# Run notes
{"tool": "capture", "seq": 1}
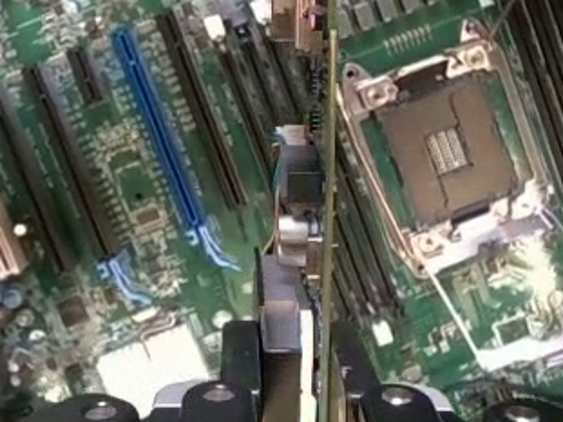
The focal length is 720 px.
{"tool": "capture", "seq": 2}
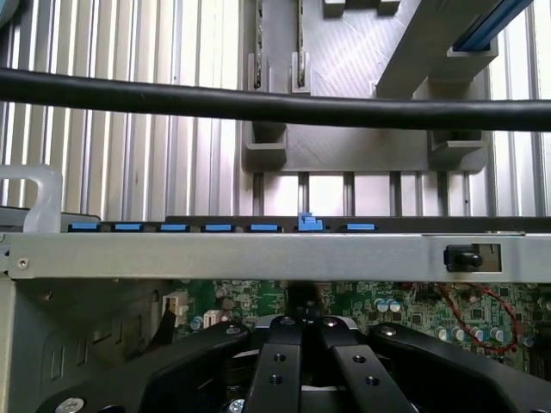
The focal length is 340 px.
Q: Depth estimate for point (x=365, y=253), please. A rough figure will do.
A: It's 119 mm away.
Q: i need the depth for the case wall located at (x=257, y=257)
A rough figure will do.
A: 121 mm from the camera.
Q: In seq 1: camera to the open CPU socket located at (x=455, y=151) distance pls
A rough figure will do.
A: Roughly 320 mm from the viewpoint.
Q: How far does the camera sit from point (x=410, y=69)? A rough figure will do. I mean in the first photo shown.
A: Roughly 306 mm from the viewpoint.
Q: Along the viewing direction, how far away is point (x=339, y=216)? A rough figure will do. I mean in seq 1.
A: I'd estimate 318 mm.
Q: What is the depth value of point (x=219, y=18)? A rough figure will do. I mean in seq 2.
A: 313 mm, roughly.
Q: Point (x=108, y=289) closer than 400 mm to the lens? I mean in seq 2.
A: yes
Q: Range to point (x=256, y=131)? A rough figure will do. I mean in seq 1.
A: It's roughly 307 mm from the lens.
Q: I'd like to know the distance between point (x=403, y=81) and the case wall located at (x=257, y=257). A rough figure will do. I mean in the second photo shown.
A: Straight line: 214 mm.
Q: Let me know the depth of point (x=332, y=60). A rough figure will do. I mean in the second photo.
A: It's about 297 mm away.
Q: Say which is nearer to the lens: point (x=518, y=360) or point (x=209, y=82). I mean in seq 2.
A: The closer one is point (x=518, y=360).
